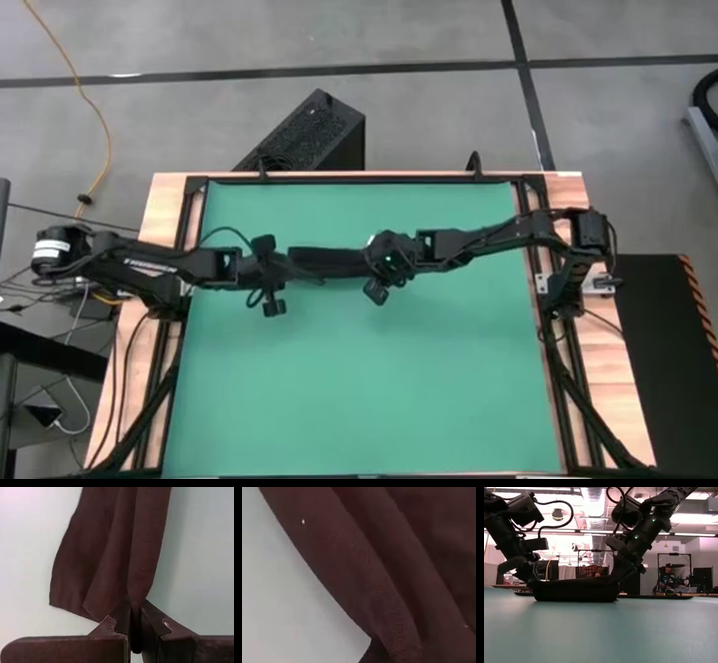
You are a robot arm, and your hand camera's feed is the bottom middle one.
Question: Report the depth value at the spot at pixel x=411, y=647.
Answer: Somewhere near 9.3 cm.

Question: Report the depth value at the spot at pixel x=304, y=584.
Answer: Somewhere near 16.9 cm.

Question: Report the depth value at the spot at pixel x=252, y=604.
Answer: Somewhere near 17.2 cm.

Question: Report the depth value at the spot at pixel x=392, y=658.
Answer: Somewhere near 8.7 cm.

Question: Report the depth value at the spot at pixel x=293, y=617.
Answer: Somewhere near 16.3 cm.

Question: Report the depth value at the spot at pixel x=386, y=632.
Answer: Somewhere near 10.2 cm.

